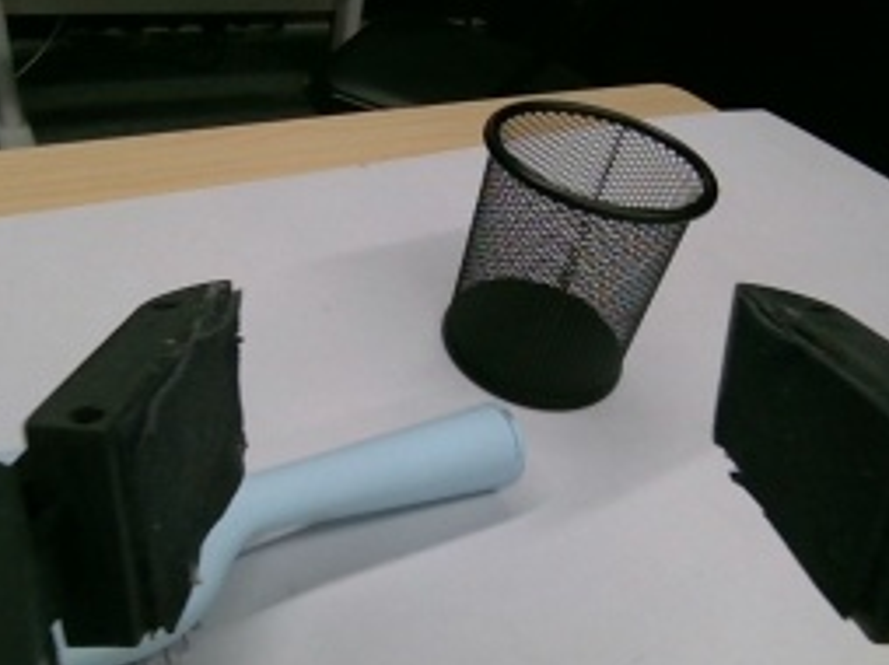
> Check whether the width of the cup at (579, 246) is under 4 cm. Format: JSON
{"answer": false}
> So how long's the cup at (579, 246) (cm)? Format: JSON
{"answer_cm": 12.8}
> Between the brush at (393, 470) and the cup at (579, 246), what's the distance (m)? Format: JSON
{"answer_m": 0.101}
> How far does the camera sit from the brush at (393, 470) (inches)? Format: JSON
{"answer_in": 9.7}
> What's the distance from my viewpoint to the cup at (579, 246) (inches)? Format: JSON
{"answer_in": 10.6}
